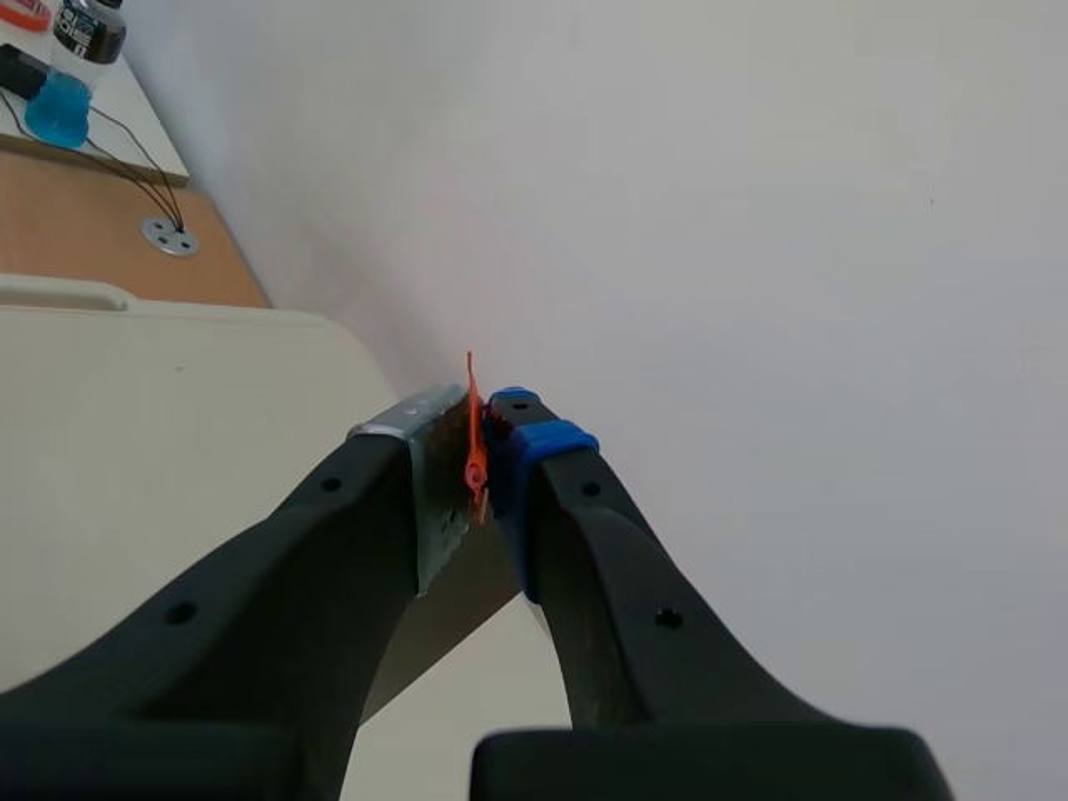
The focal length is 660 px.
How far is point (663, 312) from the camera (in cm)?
63.3
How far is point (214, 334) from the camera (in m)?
0.536
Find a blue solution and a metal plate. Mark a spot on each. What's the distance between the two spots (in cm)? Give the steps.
Blue solution: pixel (57, 115), depth ≈ 84.1 cm
Metal plate: pixel (157, 229), depth ≈ 89.3 cm
Offset across the image ≈ 17.0 cm
Depth offset = 89.3 − 84.1 = 5.2 cm
Total distance = √(offset across the image² + depth offset²) = √(17.0² + 5.2²) = 17.8 cm
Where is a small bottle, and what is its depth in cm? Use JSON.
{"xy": [90, 29], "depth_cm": 77.5}
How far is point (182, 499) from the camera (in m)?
0.425
